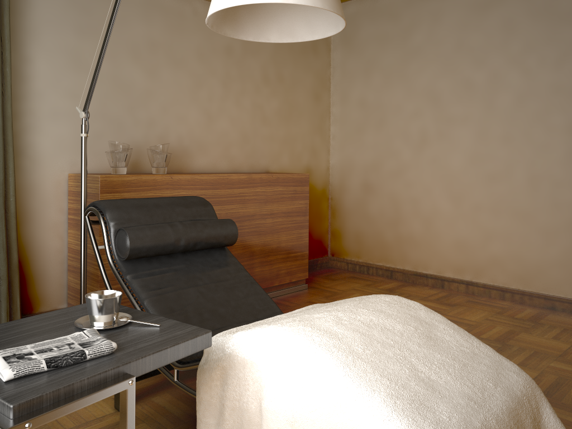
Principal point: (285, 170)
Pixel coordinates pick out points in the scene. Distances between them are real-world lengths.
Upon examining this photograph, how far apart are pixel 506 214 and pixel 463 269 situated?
1.77ft

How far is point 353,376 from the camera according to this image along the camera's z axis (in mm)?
1181

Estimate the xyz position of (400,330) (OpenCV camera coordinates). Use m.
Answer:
(0.33, 0.47, 1.44)

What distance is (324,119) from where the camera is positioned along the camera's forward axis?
4626 millimetres

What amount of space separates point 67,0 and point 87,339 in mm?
2391

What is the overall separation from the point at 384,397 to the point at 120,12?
112 inches

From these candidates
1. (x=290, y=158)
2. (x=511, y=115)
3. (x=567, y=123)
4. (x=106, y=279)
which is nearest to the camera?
(x=106, y=279)

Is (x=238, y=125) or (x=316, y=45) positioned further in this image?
(x=316, y=45)

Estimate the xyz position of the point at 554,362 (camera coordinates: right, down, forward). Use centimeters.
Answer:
(132, 95, 243)

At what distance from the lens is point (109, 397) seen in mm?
2019

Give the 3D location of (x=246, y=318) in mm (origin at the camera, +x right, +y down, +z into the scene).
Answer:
(-158, 597, 1984)

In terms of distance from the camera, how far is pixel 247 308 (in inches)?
80.5

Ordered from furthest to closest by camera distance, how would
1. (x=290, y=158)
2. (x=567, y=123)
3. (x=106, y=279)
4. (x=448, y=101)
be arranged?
1. (x=290, y=158)
2. (x=448, y=101)
3. (x=567, y=123)
4. (x=106, y=279)

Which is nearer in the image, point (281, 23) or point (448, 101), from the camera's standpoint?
point (281, 23)

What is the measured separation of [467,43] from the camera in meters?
3.75

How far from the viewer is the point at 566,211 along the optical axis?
328 cm

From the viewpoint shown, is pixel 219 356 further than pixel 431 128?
No

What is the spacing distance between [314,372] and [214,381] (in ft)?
1.33

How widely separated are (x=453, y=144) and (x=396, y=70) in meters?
0.82

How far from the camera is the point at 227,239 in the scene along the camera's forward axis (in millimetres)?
2277

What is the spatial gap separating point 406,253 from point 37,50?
3079mm

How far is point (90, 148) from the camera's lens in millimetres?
3035

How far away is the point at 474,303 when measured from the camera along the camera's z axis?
137 inches
